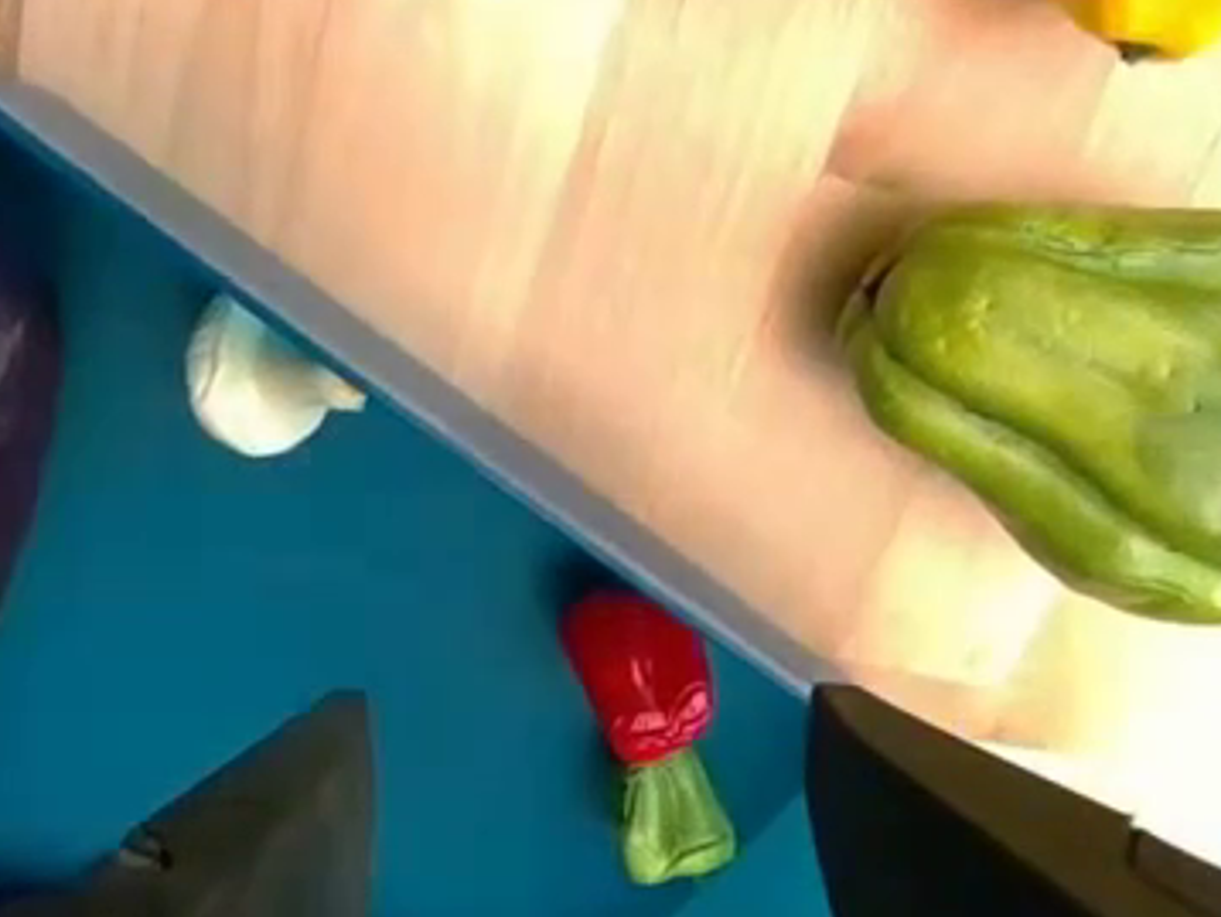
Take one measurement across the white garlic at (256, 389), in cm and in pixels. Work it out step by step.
Actual size ≈ 2.6 cm
Endpoints: (190, 346), (316, 428)
Apparent size = √((316 - 190)² + (428 - 346)²) = 150 px
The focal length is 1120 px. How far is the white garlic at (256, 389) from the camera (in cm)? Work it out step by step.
Distance = focal length × actual size / apparent size = 1120 × 2.6 / 150 = 19.4 cm
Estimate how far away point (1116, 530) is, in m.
0.195
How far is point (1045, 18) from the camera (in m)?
0.202
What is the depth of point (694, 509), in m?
0.239
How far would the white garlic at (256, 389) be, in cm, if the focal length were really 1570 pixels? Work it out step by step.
Distance = focal length × actual size / apparent size = 1570 × 2.6 / 150 = 27.2 cm
